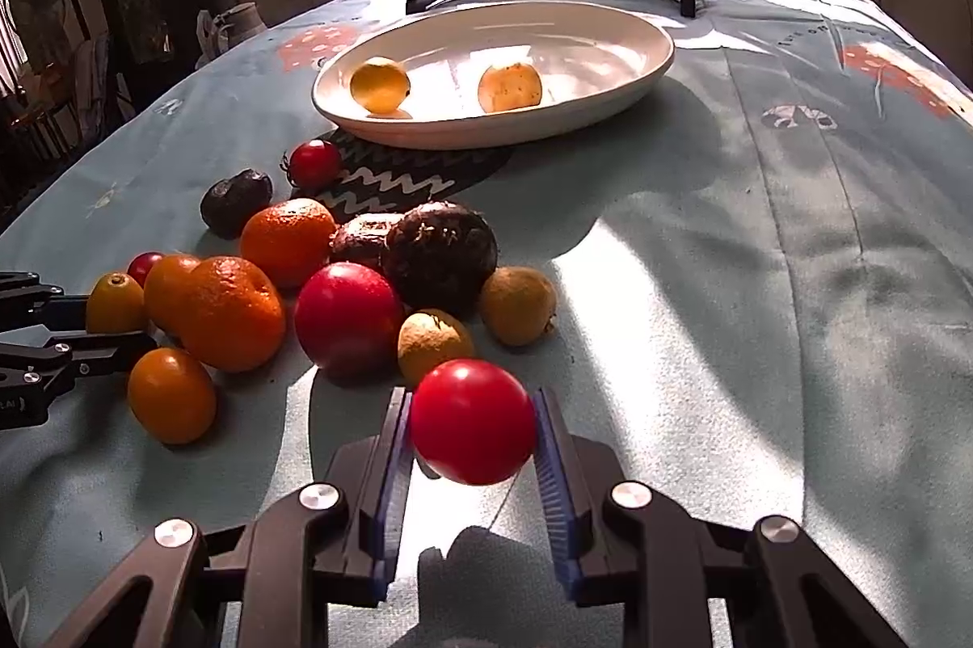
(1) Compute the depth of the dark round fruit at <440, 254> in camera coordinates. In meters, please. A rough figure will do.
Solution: The dark round fruit at <440, 254> is at a depth of 0.17 meters.
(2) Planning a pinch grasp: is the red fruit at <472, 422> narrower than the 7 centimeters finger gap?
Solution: yes
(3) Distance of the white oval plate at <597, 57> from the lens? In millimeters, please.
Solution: The camera is separated from the white oval plate at <597, 57> by 352 millimeters.
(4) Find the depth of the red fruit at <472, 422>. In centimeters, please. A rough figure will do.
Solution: The distance from the camera to the red fruit at <472, 422> is 10 centimeters.
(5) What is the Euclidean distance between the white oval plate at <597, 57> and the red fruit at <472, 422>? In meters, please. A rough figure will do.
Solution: The distance separating the white oval plate at <597, 57> and the red fruit at <472, 422> is roughly 0.33 meters.
